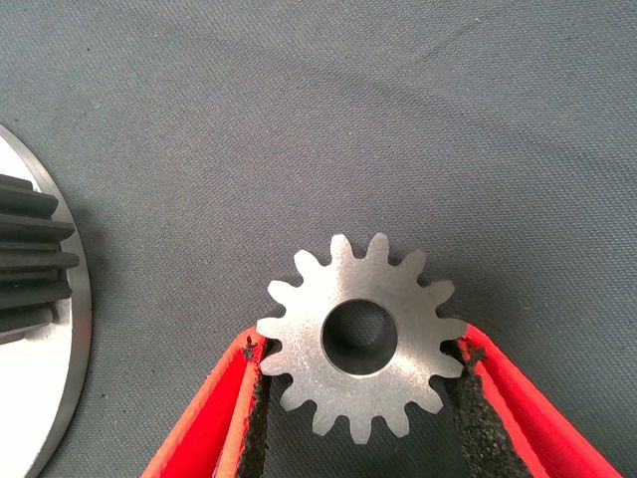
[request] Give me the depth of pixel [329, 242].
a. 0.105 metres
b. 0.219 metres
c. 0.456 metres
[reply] a
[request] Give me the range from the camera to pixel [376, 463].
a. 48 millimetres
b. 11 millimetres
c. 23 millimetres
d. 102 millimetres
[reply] d
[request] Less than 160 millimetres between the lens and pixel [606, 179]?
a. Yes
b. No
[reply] a
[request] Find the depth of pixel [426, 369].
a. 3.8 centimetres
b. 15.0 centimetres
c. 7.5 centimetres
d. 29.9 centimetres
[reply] c
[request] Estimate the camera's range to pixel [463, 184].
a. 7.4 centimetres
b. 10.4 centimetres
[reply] b
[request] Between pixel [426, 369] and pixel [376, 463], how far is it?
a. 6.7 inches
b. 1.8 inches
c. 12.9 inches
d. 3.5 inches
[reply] b
